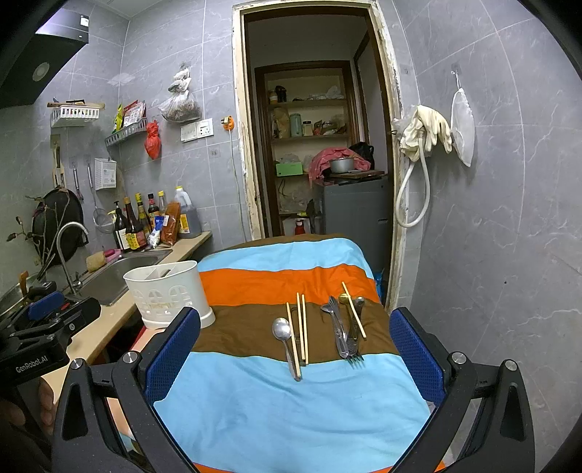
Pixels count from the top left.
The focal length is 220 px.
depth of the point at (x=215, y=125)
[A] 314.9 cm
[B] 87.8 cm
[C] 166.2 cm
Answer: [B]
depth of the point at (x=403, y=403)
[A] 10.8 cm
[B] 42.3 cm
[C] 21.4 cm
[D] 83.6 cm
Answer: [C]
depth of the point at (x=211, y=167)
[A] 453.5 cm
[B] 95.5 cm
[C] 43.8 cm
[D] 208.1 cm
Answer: [B]
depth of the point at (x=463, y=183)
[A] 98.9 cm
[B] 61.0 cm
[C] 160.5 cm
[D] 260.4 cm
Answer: [B]
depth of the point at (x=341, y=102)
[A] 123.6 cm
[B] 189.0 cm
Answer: [B]
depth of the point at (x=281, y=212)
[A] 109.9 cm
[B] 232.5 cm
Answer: [B]
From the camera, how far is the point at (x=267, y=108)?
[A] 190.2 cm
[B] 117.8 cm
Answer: [A]
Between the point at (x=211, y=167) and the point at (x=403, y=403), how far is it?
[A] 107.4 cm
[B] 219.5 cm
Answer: [A]
